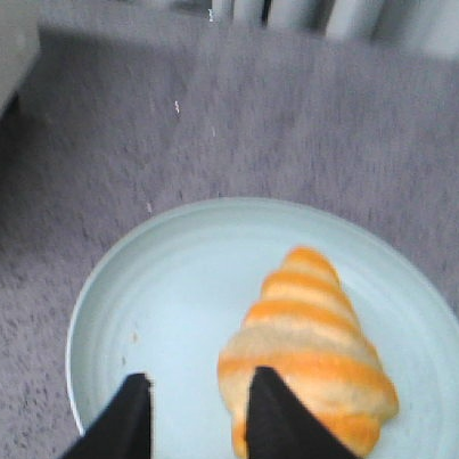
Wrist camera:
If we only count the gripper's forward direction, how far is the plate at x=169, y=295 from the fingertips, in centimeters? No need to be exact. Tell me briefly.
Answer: Around 19 cm forward.
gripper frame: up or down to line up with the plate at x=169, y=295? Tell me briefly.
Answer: It's down.
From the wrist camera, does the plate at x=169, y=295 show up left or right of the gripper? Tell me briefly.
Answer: Hmm, left.
